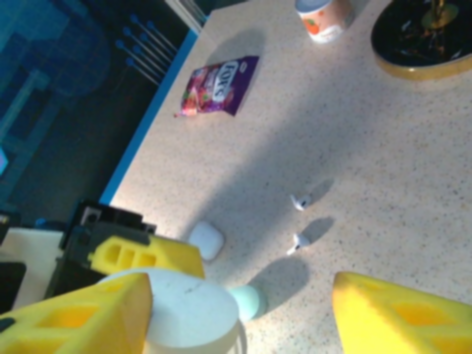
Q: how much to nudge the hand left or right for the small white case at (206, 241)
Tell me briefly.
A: About 1.9 inches left.
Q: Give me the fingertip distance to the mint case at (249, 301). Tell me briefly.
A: It's 10.6 inches.
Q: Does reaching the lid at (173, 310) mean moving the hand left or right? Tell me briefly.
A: Left!
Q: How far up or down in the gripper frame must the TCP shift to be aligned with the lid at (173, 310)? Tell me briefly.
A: I'd say 0.3 inches down.
